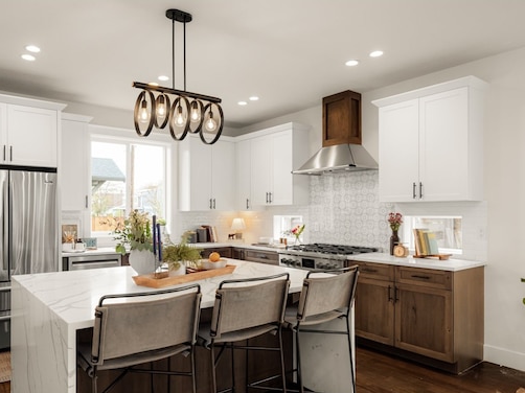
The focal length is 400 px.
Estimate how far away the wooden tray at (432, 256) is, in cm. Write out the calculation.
Edges: (412, 257), (450, 257)
True span: about 36.0 cm
Span in the image = 450 - 412 = 38 px
Depth = focal length * true span / span in the image = 400 * 36.0 / 38 = 378.9 cm
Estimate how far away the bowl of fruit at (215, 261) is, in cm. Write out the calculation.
Edges: (200, 261), (226, 261)
True span: about 18.3 cm
Span in the image = 226 - 200 = 26 px
Depth = focal length * true span / span in the image = 400 * 18.3 / 26 = 281.5 cm
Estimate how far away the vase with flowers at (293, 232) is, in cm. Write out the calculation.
Edges: (295, 225), (295, 244)
True span: about 26.1 cm
Span in the image = 244 - 225 = 19 px
Depth = focal length * true span / span in the image = 400 * 26.1 / 19 = 549.5 cm
